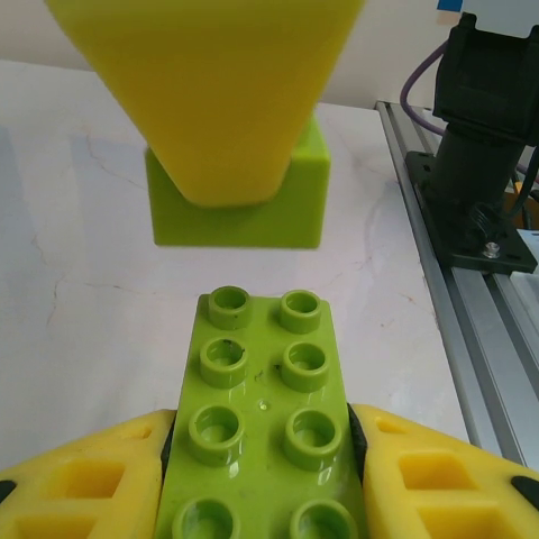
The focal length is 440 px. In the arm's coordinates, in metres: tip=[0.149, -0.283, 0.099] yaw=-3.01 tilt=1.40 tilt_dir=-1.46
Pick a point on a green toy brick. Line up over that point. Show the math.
Green toy brick: pixel (261, 465)
Spot straight below the gripper: (262, 433)
Gap right in the picture ≈ -0.001 m
Gap up in the picture ≈ -0.017 m
Picture right, in the arm's axes = (cos(yaw), sin(yaw)) = (cos(-3.01), sin(-3.01)) = (-0.991, -0.131)
Picture up, in the arm's axes = (-sin(yaw), cos(yaw)) = (0.131, -0.991)
Move = gap right × picture right + gap up × picture up = -0.001 × (-0.991, -0.131) + (-0.017) × (0.131, -0.991) = (-0.001, 0.017) m
New position = tip + move = (0.149, -0.283) + (-0.001, 0.017) = (0.148, -0.266) m
Length of the move = √((-0.001)² + 0.017²) = 0.017 m
Lined up to begin with (within 0.02 m)? 0.017 < 0.02, so yes
